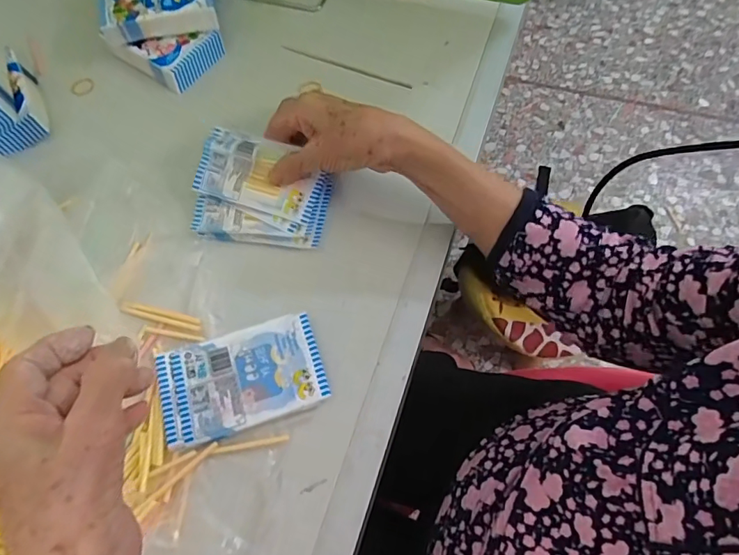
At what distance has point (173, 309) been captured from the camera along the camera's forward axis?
38.5 cm

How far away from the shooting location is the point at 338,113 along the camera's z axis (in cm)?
34.5

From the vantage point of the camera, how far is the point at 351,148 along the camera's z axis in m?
0.341

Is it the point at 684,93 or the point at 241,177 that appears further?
the point at 684,93

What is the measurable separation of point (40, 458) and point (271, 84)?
0.391m

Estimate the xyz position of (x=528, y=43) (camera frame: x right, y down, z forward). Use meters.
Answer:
(0.387, -0.570, 1.176)

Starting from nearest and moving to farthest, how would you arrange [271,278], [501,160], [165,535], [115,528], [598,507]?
[115,528]
[598,507]
[165,535]
[271,278]
[501,160]

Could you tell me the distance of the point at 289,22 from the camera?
0.505 metres

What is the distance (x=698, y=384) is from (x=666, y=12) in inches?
49.63

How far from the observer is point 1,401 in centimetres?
22.5

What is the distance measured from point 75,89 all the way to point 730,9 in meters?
1.390

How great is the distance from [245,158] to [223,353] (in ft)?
0.527

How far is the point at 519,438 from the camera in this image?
1.252 ft

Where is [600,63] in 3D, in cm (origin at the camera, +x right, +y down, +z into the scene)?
(53.9, -49.9, 112.4)

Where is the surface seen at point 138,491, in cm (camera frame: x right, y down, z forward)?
(-15.3, 14.2, 32.0)

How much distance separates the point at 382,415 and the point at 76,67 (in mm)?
468

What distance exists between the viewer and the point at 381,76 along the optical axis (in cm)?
48.0

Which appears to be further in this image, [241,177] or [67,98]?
[67,98]

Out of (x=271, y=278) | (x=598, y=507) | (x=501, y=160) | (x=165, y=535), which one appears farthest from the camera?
(x=501, y=160)

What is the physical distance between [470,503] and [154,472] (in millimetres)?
227

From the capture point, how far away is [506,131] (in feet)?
3.516

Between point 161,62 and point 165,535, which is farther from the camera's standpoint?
point 161,62

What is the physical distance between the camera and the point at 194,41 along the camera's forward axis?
472mm
